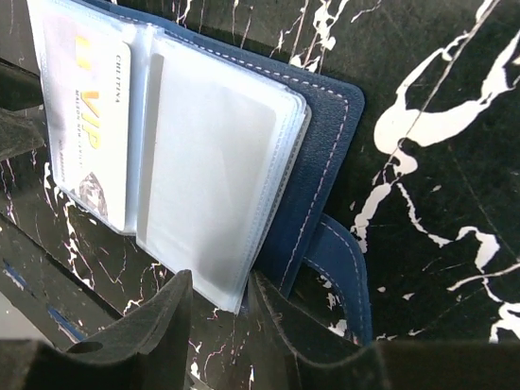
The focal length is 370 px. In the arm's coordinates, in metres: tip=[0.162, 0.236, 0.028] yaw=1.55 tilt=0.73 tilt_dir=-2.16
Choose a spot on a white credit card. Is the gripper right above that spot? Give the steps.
White credit card: pixel (84, 57)
Where the gripper would land: (224, 274)
Error right in the image: about -0.066 m
Error up in the image: about 0.080 m
Image right, in the arm's axes = (cos(yaw), sin(yaw)) = (cos(1.55), sin(1.55)) = (0.021, 1.000)
Image up, in the arm's axes = (-sin(yaw), cos(yaw)) = (-1.000, 0.021)
Move = error right * image right + error up * image up = -0.066 * (0.021, 1.000) + 0.080 * (-1.000, 0.021) = (-0.081, -0.064) m
Target = tip + move = (0.162, 0.236) + (-0.081, -0.064) = (0.081, 0.172) m
Distance to move = sqrt((-0.081)^2 + (-0.064)^2) = 0.103 m
Lined up (within 0.02 m)? 0.103 >= 0.02, so no
